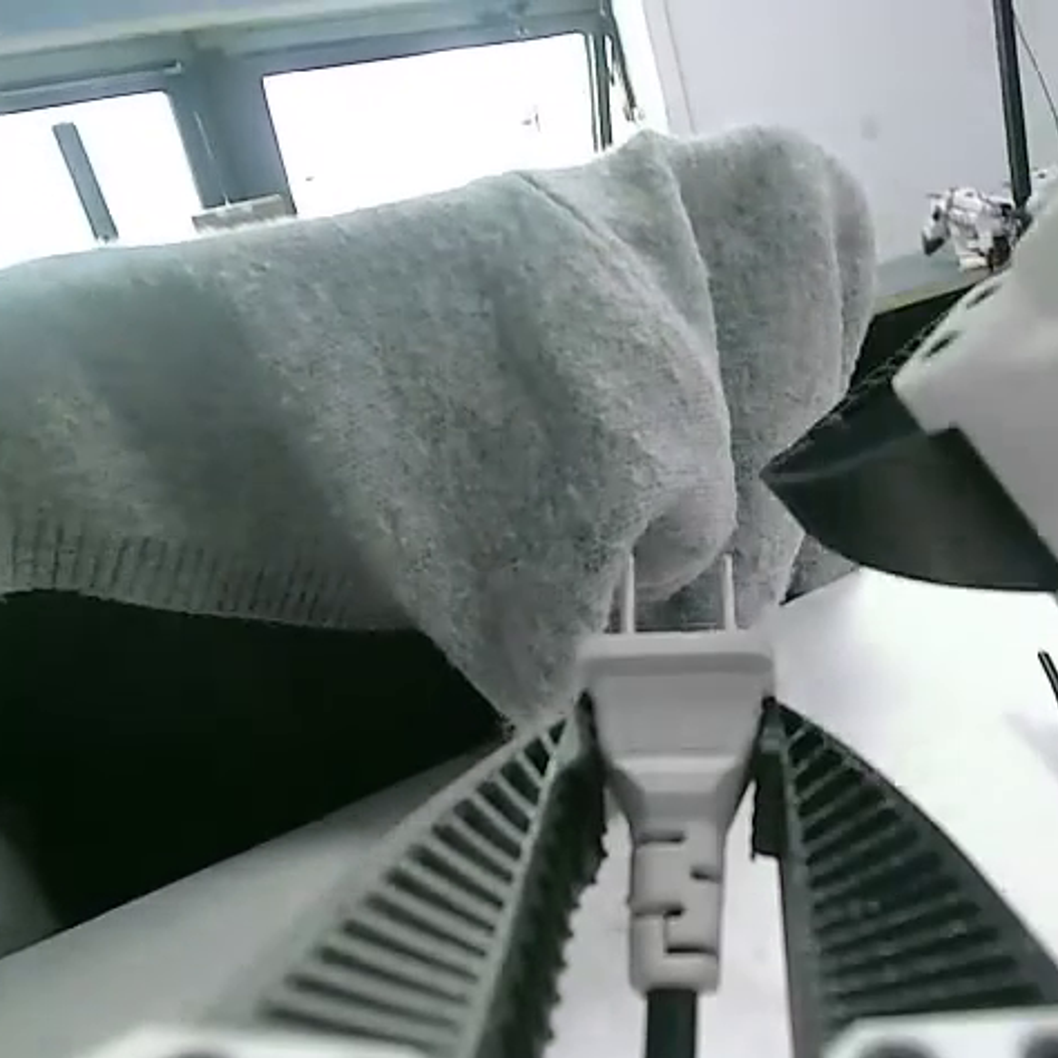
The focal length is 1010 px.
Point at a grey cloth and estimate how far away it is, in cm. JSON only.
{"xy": [416, 414], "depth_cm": 34.1}
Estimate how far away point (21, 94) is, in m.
1.626
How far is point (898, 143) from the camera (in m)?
2.361
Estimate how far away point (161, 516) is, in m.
0.352
